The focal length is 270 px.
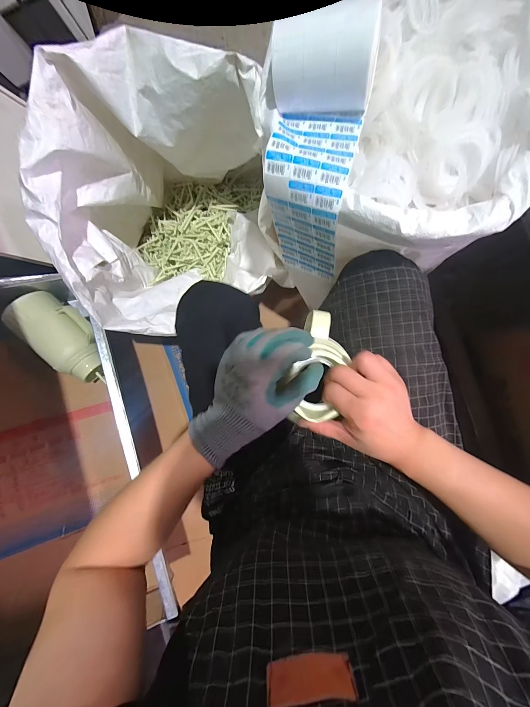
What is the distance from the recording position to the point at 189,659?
0.630ft

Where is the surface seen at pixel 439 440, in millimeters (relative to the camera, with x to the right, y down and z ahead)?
(197, 98, 310)

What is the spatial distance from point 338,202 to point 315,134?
0.332ft

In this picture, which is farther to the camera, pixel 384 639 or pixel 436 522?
pixel 436 522

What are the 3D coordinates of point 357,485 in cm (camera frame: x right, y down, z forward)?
(12.0, 17.1, 35.6)

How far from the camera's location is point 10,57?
0.908 m

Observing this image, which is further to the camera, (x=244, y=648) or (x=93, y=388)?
(x=93, y=388)

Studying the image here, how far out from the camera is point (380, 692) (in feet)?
0.511

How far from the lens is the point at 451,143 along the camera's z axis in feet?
1.108

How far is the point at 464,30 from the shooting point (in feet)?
1.082

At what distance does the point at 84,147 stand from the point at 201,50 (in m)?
0.316

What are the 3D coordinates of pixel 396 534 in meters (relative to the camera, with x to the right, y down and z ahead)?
(0.147, 0.202, 0.305)

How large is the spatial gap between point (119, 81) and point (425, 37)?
1.925ft

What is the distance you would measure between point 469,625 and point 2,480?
1.042 meters

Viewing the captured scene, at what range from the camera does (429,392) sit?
0.387 meters

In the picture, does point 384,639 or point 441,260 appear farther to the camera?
point 441,260

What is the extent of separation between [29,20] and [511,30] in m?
1.288

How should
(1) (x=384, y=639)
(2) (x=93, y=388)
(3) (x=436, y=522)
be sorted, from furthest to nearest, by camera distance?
(2) (x=93, y=388), (3) (x=436, y=522), (1) (x=384, y=639)

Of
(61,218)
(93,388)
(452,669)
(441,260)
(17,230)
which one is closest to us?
(452,669)

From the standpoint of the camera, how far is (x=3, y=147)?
0.768 metres

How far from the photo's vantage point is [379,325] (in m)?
0.375

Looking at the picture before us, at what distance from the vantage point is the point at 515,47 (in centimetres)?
31.3

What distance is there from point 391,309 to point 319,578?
312 mm
